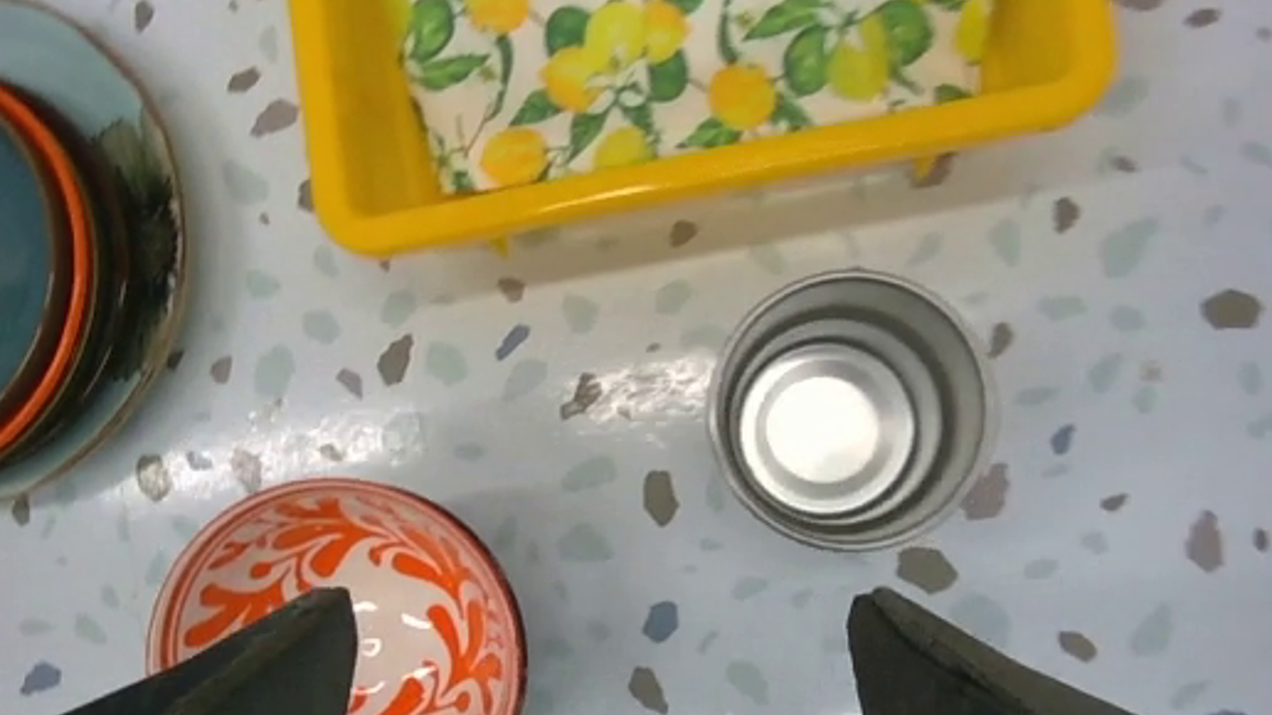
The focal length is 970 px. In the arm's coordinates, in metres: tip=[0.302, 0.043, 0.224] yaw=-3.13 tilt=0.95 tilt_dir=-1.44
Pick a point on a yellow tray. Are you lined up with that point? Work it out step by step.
Yellow tray: at (686, 173)
Spot straight below the gripper: (692, 579)
Gap right in the image ≈ 0.003 m
Gap up in the image ≈ 0.124 m
Image right, in the arm's axes = (cos(yaw), sin(yaw)) = (cos(-3.13), sin(-3.13)) = (-1.000, -0.012)
Image up, in the arm's axes = (-sin(yaw), cos(yaw)) = (0.012, -1.000)
Move = gap right × image right + gap up × image up = 0.003 × (-1.000, -0.012) + 0.124 × (0.012, -1.000) = (-0.002, -0.124) m
New position = tip + move = (0.302, 0.043) + (-0.002, -0.124) = (0.300, -0.081) m
Length of the move = √((-0.002)² + (-0.124)²) = 0.124 m
Lined up (within 0.02 m)? 0.124 ≥ 0.02, so no
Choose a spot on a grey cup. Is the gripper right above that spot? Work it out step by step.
Grey cup: at (846, 408)
Spot straight below the gripper: (692, 579)
Gap right in the image ≈ 0.056 m
Gap up in the image ≈ 0.061 m
Image right, in the arm's axes = (cos(yaw), sin(yaw)) = (cos(-3.13), sin(-3.13)) = (-1.000, -0.012)
Image up, in the arm's axes = (-sin(yaw), cos(yaw)) = (0.012, -1.000)
Move = gap right × image right + gap up × image up = 0.056 × (-1.000, -0.012) + 0.061 × (0.012, -1.000) = (-0.055, -0.062) m
New position = tip + move = (0.302, 0.043) + (-0.055, -0.062) = (0.247, -0.019) m
Length of the move = √((-0.055)² + (-0.062)²) = 0.083 m
Lined up (within 0.02 m)? 0.083 ≥ 0.02, so no
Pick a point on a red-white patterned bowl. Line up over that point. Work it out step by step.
Red-white patterned bowl: at (378, 629)
Spot straight below the gripper: (692, 579)
Gap right in the image ≈ -0.108 m
Gap up in the image ≈ -0.018 m
Image right, in the arm's axes = (cos(yaw), sin(yaw)) = (cos(-3.13), sin(-3.13)) = (-1.000, -0.012)
Image up, in the arm's axes = (-sin(yaw), cos(yaw)) = (0.012, -1.000)
Move = gap right × image right + gap up × image up = -0.108 × (-1.000, -0.012) + (-0.018) × (0.012, -1.000) = (0.108, 0.019) m
New position = tip + move = (0.302, 0.043) + (0.108, 0.019) = (0.410, 0.062) m
Length of the move = √(0.108² + 0.019²) = 0.110 m
Lined up before moving (within 0.02 m)? 0.110 ≥ 0.02, so no
